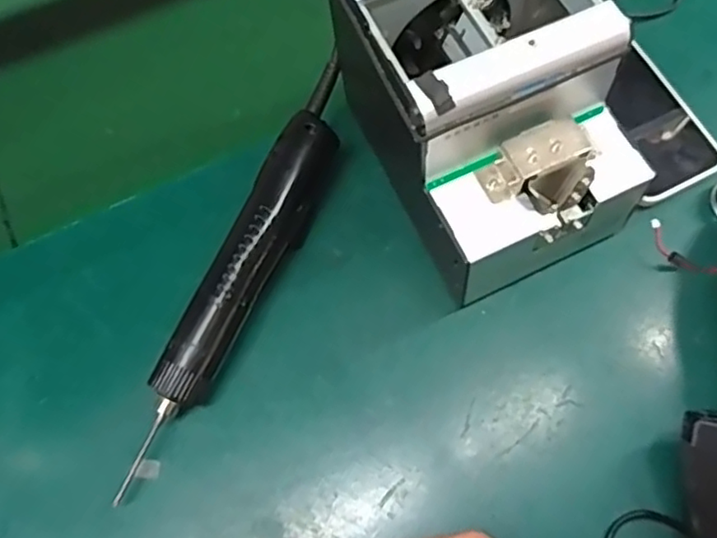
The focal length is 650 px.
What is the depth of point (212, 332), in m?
0.398
